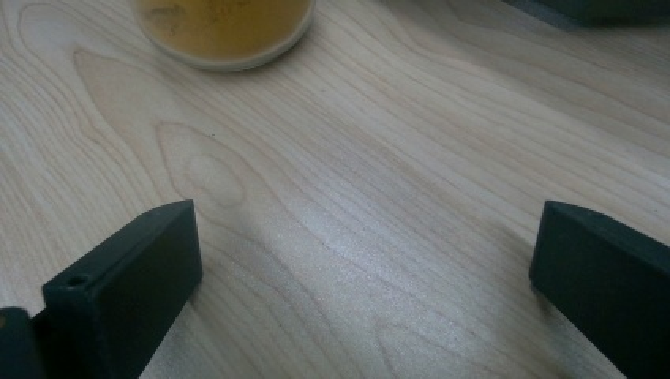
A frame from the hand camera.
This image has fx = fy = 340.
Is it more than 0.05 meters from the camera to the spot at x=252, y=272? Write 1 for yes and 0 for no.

1

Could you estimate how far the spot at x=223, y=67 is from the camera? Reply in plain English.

From the look of it, the spot at x=223, y=67 is 0.111 meters from the camera.

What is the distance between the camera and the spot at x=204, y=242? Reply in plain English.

In camera coordinates, the spot at x=204, y=242 has a depth of 0.091 meters.

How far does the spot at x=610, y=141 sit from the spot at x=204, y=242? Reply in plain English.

The actual distance between the spot at x=204, y=242 and the spot at x=610, y=141 is close to 0.123 meters.

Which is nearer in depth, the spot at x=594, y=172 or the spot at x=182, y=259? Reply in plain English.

Of the spot at x=594, y=172 and the spot at x=182, y=259, nearest the camera position is the spot at x=182, y=259.

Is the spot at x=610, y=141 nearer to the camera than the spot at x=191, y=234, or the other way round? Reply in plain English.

Of the spot at x=191, y=234 and the spot at x=610, y=141, the one in front from the camera's view is the spot at x=191, y=234.

